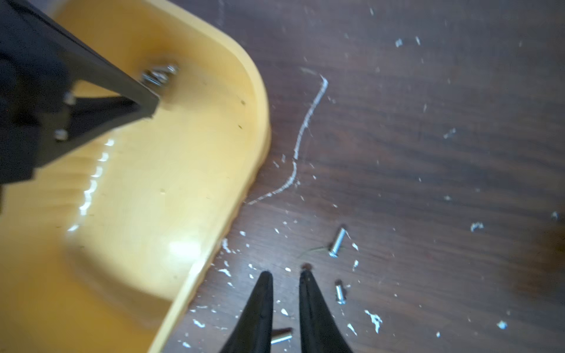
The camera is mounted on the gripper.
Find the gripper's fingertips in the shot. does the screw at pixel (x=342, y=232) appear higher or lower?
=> higher
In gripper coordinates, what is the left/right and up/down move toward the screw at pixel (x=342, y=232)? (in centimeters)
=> right by 4.9 centimeters, down by 2.6 centimeters
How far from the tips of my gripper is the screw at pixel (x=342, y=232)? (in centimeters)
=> 8.4 centimeters
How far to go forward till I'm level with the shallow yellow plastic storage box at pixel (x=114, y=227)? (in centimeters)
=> 8.6 centimeters
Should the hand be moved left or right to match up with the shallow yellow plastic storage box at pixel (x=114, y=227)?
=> left
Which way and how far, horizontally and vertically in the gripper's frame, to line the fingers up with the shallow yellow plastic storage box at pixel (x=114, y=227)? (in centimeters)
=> left by 16.3 centimeters, down by 4.1 centimeters
